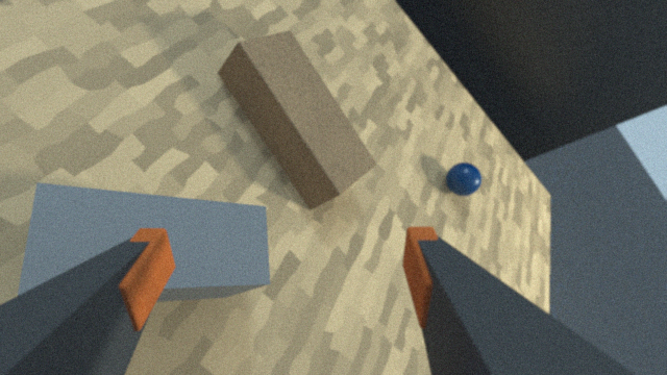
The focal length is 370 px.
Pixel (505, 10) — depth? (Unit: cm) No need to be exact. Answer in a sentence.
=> Measured from the camera, pixel (505, 10) is 65 cm away.
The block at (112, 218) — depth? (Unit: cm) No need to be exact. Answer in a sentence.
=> Measured from the camera, the block at (112, 218) is 17 cm away.
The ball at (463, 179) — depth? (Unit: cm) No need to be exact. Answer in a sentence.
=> Measured from the camera, the ball at (463, 179) is 44 cm away.
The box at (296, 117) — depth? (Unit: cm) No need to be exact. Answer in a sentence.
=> Measured from the camera, the box at (296, 117) is 29 cm away.
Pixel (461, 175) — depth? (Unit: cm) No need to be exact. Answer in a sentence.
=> Measured from the camera, pixel (461, 175) is 44 cm away.
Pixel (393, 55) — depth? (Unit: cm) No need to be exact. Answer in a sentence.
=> Measured from the camera, pixel (393, 55) is 50 cm away.
